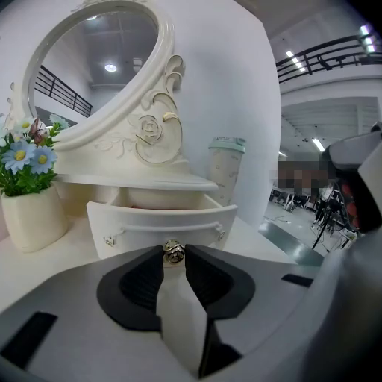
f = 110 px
Question: Report the depth value at the little metal knob seen at (174,252).
Answer: Maybe 9.8 cm.

Question: What depth would a depth sensor at the camera report for the point at (118,121)?
Answer: It's about 20.3 cm away.

Question: Estimate the camera's range to the point at (149,232).
Answer: It's 9.6 cm away.

Question: camera to the point at (115,165) distance pls
Answer: Around 22.7 cm.

Question: depth from camera for the point at (207,117)
Answer: Roughly 30.9 cm from the viewpoint.

